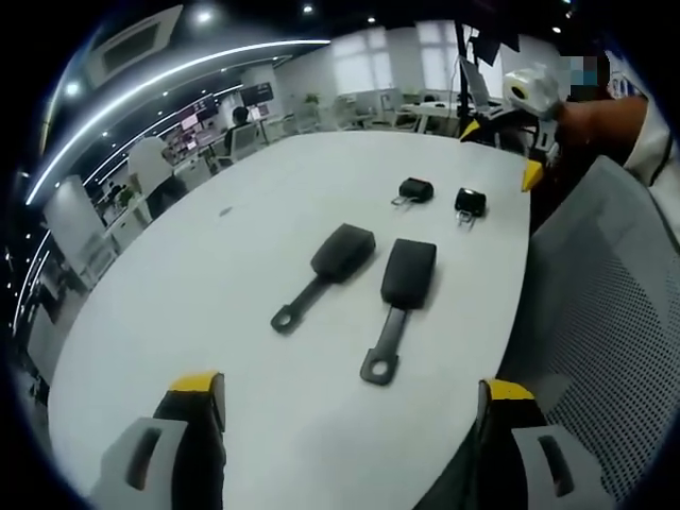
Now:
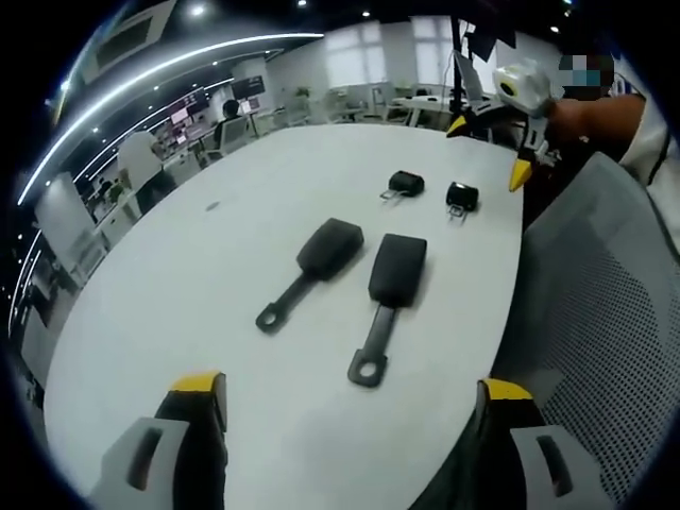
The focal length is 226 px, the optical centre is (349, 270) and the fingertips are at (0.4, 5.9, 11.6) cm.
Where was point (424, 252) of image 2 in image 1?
[434, 256]
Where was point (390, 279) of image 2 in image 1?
[401, 282]
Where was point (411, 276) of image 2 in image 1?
[421, 280]
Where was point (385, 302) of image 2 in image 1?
[396, 304]
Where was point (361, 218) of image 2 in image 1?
[373, 223]
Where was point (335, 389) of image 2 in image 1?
[347, 388]
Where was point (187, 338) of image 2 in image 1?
[199, 339]
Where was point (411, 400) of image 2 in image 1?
[421, 398]
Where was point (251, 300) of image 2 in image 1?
[265, 302]
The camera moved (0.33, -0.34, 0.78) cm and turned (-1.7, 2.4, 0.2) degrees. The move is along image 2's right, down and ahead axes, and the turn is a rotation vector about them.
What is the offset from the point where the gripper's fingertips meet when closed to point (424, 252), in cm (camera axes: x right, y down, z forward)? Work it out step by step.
Same point in image 1: (434, 256)
Lens distortion: small
Without the rotation = (434, 256) rotated by (1.7, -2.4, -0.2) degrees = (423, 249)
Shift in y = 249 − 252 = -3 px, too small to triangulate
Depth ≈ 22.5 cm
Right of the camera ≈ 7.8 cm
Down from the camera ≈ -1.9 cm
From the fingertips = (right, down, depth) − fingertips = (7.8, -1.9, 22.5) − (0.4, 5.9, 11.6) = (7.4, -7.8, 10.9) cm
If I closed now, would that point be between the fingertips? no
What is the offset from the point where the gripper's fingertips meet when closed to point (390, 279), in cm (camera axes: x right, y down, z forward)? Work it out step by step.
Same point in image 1: (401, 282)
Lens distortion: small
Without the rotation = (401, 282) rotated by (1.7, -2.4, -0.2) degrees = (391, 275)
Shift in y = 275 − 279 = -4 px, too small to triangulate
Depth ≈ 20.9 cm
Right of the camera = (x − centre x) × depth / focal length = (390 − 349) × 20.9 / 226 = 3.8 cm
Down from the camera = (y − centre y) × depth / focal length = (279 − 270) × 20.9 / 226 = 0.8 cm
From the fingertips = (right, down, depth) − fingertips = (3.8, 0.8, 20.9) − (0.4, 5.9, 11.6) = (3.4, -5.1, 9.3) cm
If I closed now, would that point be between the fingertips? no
